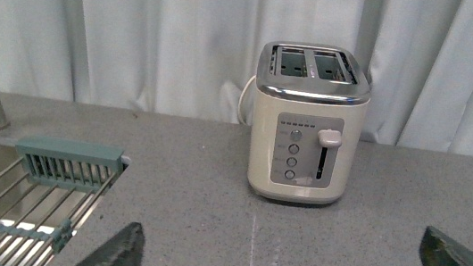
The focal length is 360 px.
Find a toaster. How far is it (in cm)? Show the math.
Location: (312, 87)
Edges: (253, 118), (360, 128)
Apparent size = sqrt((360 - 253)^2 + (128 - 118)^2) = 107 px
Real size ≈ 14.1 cm
Distance = focal length * real size / apparent size = 360 * 14.1 / 107 = 47.4 cm
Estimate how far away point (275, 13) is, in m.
0.636
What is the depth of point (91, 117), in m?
0.751
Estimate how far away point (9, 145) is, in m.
0.659
